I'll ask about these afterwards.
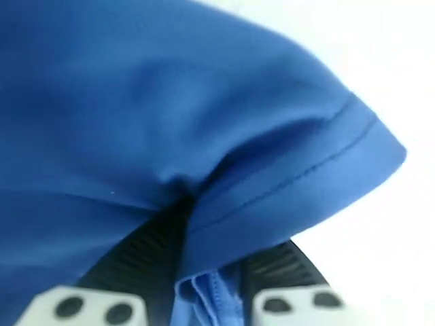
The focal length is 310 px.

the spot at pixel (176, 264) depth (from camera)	10 cm
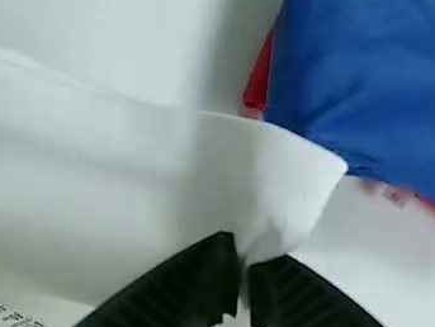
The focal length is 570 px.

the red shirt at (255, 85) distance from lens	29 cm
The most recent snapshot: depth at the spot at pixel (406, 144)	24 cm
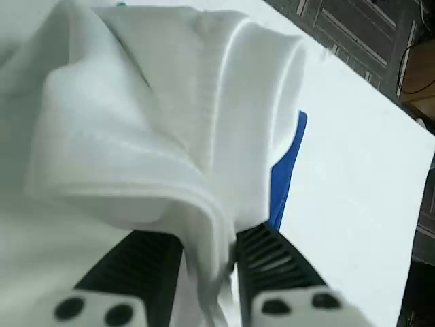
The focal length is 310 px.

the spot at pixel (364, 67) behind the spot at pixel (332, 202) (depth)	107 cm
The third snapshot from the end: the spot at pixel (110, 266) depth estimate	9 cm
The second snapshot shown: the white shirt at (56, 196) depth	17 cm
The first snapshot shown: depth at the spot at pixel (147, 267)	9 cm
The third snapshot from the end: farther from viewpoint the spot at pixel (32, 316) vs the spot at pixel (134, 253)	the spot at pixel (134, 253)
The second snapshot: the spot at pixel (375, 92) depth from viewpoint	24 cm
